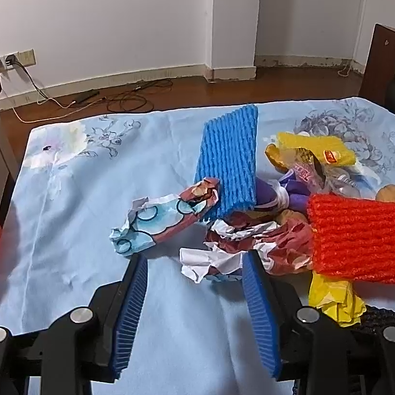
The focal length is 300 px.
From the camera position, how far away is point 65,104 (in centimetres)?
144.4

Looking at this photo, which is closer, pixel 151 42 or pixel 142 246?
pixel 142 246

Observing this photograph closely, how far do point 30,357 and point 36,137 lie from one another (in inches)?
12.73

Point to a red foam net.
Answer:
(369, 239)

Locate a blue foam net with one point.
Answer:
(229, 162)

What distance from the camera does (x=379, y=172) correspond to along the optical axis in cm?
30.6

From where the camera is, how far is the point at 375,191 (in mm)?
282

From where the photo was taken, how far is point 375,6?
157.4cm

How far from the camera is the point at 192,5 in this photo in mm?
1407

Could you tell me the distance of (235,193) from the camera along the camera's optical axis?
7.65 inches

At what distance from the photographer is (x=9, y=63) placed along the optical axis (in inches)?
49.95

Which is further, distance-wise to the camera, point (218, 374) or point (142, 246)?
point (142, 246)

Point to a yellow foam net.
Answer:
(318, 150)

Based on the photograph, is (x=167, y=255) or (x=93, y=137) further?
(x=93, y=137)

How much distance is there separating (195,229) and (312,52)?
2.185 metres

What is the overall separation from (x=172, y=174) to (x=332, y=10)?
2.176 metres

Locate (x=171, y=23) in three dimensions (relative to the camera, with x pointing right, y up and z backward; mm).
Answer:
(-144, 975, -1449)

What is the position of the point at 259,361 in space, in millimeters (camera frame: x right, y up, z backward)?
(40, -107, -169)

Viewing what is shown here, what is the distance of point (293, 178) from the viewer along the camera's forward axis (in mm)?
235

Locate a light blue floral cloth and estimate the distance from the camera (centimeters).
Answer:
[78, 212], 25.6 centimeters

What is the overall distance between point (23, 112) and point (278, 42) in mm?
1699
